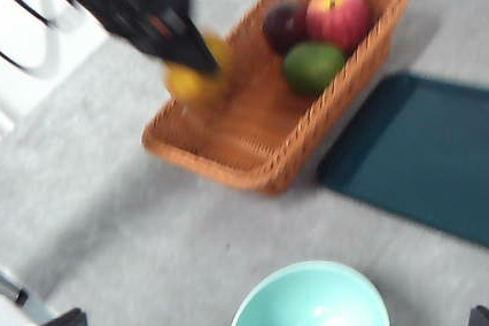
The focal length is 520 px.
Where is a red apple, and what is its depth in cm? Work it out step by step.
Position in the image: (339, 12)
Endpoints: (310, 2), (369, 26)
Size in pixels = √((369 - 310)² + (26 - 2)²) = 64 px
Physical size ≈ 6.8 cm
Distance from the camera = focal length · physical size / size in pixels = 520 · 6.8 / 64 = 55.2 cm
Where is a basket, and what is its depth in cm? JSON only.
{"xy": [251, 142], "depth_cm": 56.8}
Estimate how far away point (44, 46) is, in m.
1.465
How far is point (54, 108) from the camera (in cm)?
78.6
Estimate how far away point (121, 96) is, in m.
0.739
